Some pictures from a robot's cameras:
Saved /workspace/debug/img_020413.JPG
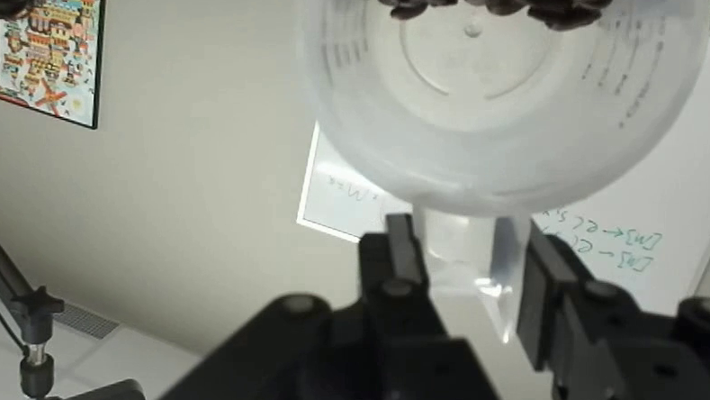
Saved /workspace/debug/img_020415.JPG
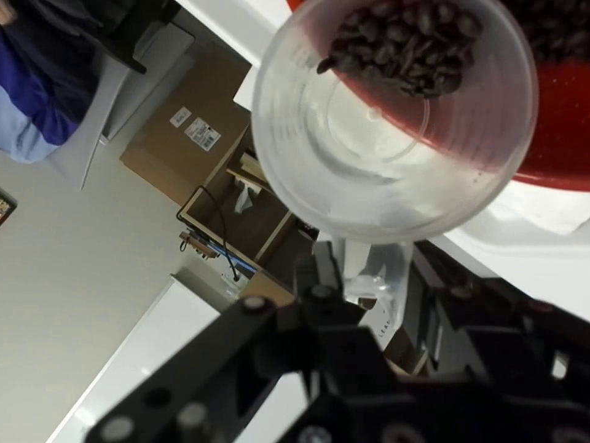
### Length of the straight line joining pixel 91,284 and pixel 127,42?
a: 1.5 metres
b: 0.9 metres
a

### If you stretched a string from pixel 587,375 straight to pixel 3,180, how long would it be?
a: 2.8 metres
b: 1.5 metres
a

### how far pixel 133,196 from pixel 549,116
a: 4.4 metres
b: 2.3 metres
b

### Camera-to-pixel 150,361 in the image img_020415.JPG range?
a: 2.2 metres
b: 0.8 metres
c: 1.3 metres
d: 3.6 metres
a

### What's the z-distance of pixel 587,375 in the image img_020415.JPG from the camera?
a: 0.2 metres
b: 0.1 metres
b

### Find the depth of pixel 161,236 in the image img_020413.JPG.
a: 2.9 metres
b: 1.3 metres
a

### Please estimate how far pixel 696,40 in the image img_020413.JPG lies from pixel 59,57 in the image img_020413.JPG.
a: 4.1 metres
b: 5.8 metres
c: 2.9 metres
c

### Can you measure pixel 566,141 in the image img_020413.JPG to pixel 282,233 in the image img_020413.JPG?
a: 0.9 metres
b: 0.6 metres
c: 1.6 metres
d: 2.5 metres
d

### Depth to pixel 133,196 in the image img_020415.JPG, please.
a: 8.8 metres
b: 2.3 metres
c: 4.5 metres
b

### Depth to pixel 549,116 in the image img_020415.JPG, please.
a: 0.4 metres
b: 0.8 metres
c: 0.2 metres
c

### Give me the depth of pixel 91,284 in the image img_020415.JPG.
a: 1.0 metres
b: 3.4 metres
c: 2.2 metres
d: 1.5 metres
c

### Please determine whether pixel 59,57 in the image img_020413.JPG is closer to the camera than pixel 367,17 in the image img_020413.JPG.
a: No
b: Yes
a

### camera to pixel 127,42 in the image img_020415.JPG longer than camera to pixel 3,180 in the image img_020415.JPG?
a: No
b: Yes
a

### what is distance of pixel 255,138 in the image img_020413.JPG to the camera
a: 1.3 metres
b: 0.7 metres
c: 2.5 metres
c

